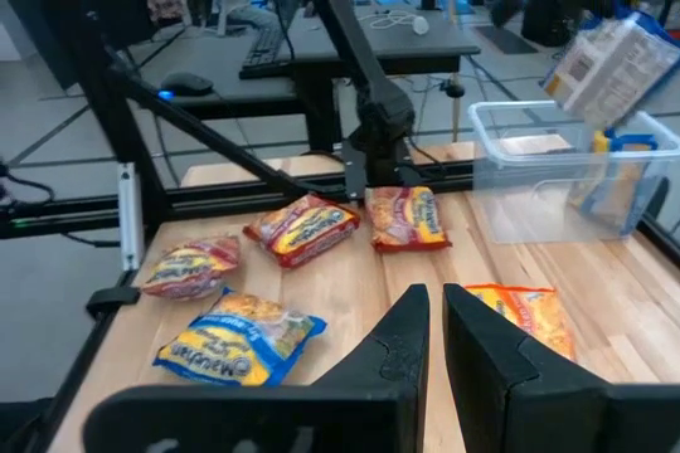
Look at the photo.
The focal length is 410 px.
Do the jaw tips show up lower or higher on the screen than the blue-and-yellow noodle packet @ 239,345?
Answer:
The jaw tips are higher in the photo.
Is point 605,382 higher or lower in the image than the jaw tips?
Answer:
In the image, point 605,382 appears lower than the jaw tips.
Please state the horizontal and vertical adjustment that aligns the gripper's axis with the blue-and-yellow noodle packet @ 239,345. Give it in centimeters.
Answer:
You'd move 17.1 cm left and 19.8 cm down.
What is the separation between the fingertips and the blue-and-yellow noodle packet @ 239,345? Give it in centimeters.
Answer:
The blue-and-yellow noodle packet @ 239,345 is 35.9 cm away.
